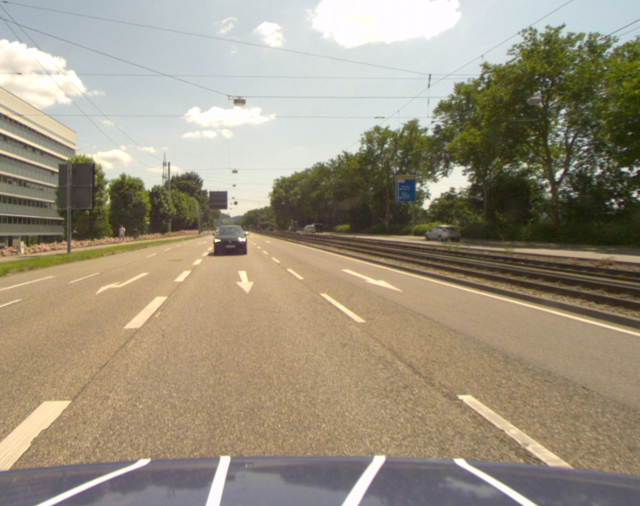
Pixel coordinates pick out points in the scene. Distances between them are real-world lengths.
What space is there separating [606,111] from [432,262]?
2090cm

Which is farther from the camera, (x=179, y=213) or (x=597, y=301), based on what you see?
(x=179, y=213)

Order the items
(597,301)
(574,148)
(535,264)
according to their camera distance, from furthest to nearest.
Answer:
1. (574,148)
2. (535,264)
3. (597,301)

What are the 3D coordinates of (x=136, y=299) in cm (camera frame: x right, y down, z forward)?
(-431, 109, 997)

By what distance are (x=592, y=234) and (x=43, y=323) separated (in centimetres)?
3634

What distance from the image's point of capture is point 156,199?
59836 millimetres

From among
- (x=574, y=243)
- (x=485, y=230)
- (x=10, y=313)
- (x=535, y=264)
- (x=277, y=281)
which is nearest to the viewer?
(x=10, y=313)

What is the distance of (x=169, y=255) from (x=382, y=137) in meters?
52.1

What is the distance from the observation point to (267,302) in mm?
9827

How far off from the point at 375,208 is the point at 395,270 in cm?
5911

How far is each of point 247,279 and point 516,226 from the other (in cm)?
3618

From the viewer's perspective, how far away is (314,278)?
14.2m

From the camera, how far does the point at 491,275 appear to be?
16.3m

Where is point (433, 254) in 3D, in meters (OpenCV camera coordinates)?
(5.24, 0.01, 24.34)

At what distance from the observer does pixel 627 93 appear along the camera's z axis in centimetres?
3003

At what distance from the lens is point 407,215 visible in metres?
76.5

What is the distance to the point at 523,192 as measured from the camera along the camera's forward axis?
46026mm

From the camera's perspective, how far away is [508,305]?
9954 mm

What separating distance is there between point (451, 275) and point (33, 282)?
43.9 ft

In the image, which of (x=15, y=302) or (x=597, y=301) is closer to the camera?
(x=15, y=302)

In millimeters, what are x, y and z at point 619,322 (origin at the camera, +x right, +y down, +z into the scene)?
(4792, 1122, 8927)

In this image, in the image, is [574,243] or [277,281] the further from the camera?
[574,243]

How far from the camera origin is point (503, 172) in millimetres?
49728
